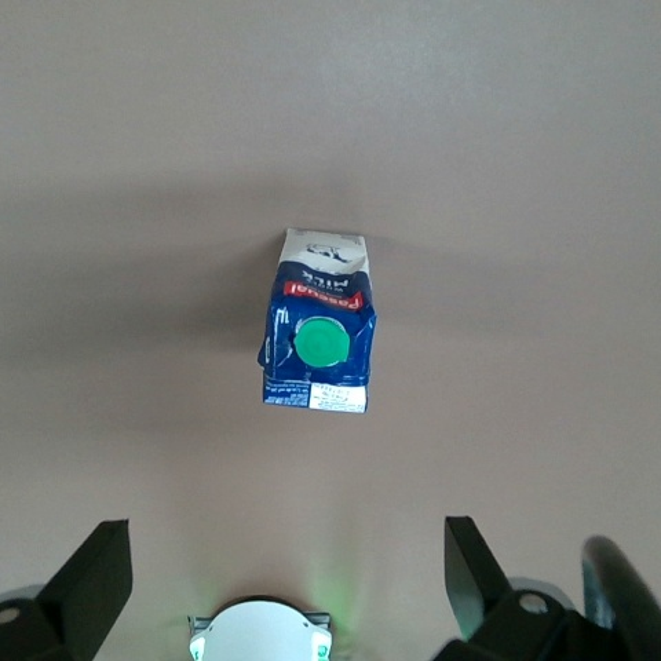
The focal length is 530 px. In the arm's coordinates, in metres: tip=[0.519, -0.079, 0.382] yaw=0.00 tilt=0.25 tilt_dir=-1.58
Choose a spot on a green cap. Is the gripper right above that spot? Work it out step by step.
Green cap: pixel (321, 338)
Spot straight below the gripper: (302, 317)
Error right in the picture ≈ 0.012 m
Error up in the picture ≈ -0.011 m
Picture right, in the arm's axes = (cos(yaw), sin(yaw)) = (cos(0.00), sin(0.00)) = (1.000, 0.000)
Picture up, in the arm's axes = (-sin(yaw), cos(yaw)) = (0.000, 1.000)
Move = error right * picture right + error up * picture up = 0.012 * (1.000, 0.000) + (-0.011) * (0.000, 1.000) = (0.012, -0.011) m
New position = tip + move = (0.519, -0.079) + (0.012, -0.011) = (0.531, -0.090) m
Distance to move = sqrt(0.012^2 + (-0.011)^2) = 0.016 m
Lined up (within 0.02 m)? 0.016 < 0.02, so yes
